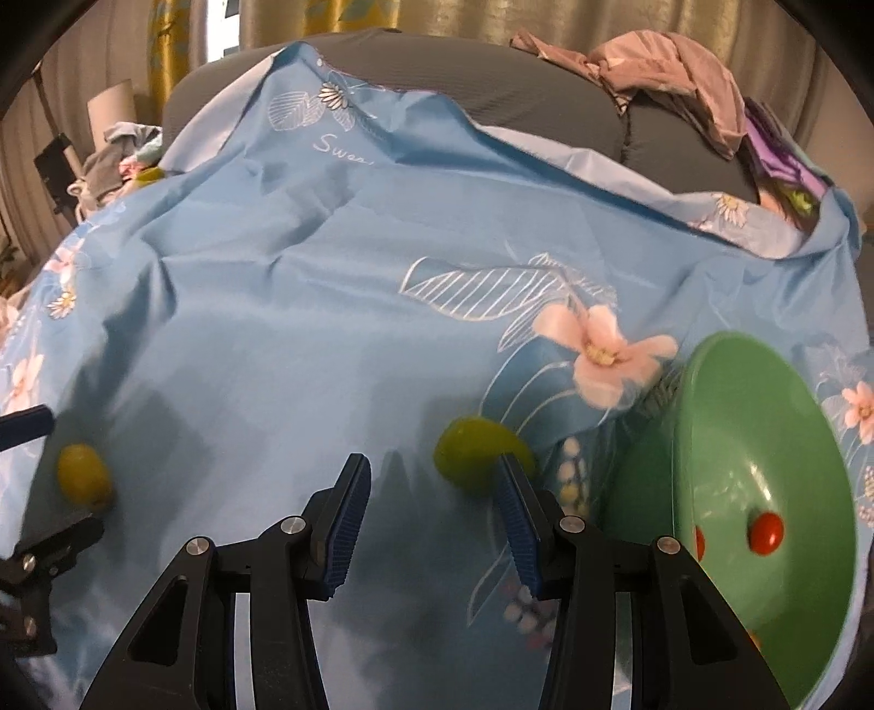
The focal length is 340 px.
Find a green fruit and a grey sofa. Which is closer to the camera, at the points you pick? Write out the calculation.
Green fruit: at (471, 451), depth ≈ 12.9 cm
Grey sofa: at (547, 98), depth ≈ 31.4 cm
Comparison: 12.9 < 31.4
Answer: green fruit
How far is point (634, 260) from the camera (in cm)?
27.9
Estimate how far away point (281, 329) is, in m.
0.187
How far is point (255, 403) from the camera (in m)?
0.159
